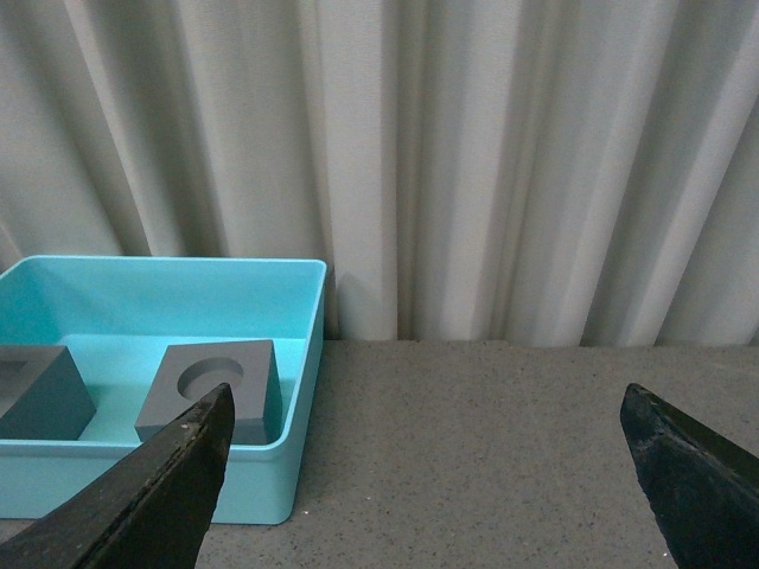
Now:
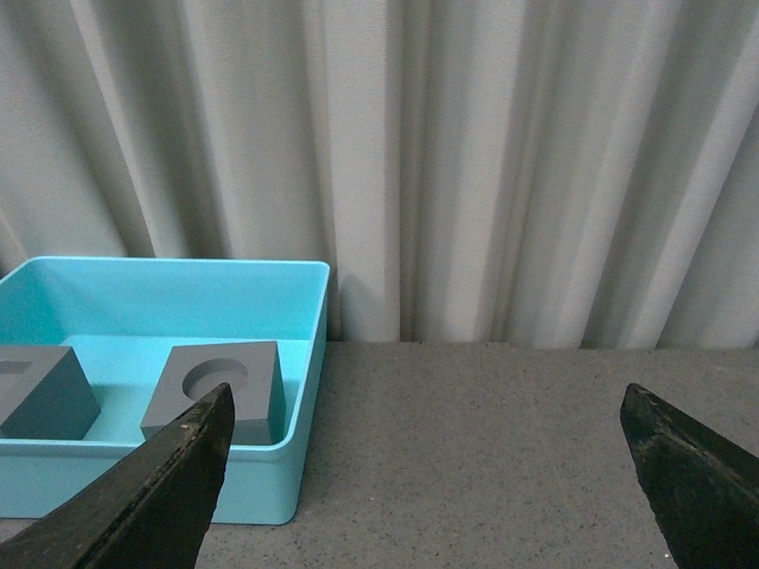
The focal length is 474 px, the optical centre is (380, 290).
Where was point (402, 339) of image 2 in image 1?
[400, 337]
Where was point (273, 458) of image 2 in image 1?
[268, 457]
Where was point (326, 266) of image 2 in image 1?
[323, 264]
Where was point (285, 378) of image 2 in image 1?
[281, 377]
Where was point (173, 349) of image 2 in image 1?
[169, 348]
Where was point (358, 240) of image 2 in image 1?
[355, 238]
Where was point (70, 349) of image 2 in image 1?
[65, 348]
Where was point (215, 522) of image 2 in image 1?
[213, 522]
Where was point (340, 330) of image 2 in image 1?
[338, 328]
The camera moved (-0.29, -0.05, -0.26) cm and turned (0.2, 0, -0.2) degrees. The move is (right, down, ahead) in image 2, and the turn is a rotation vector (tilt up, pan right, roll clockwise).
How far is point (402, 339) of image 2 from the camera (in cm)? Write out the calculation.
Match in image 1: (400, 337)
Lens distortion: small
With the camera's turn undone = (400, 337) rotated by (-0.2, 0, 0.2) degrees = (400, 339)
Shift in x = 400 - 402 = -2 px, too small to triangulate
Depth by eye ≈ 58.1 cm
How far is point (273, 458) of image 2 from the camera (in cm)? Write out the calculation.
Match in image 1: (268, 457)
Lens distortion: small
With the camera's turn undone = (268, 457) rotated by (-0.2, 0, 0.2) degrees = (267, 458)
Shift in x = 267 - 273 = -6 px, too small to triangulate
Depth by eye ≈ 30.4 cm
